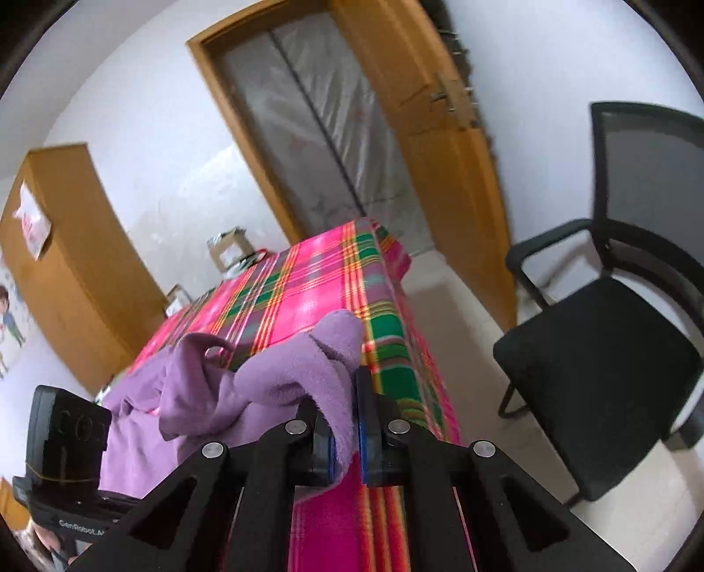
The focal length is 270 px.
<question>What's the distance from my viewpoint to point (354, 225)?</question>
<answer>622 mm.</answer>
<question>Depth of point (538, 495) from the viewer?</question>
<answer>42 mm.</answer>
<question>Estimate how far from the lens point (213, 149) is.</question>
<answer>1176 mm.</answer>
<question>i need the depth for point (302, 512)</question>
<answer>145 mm.</answer>
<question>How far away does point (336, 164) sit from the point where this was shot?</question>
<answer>1571 mm.</answer>
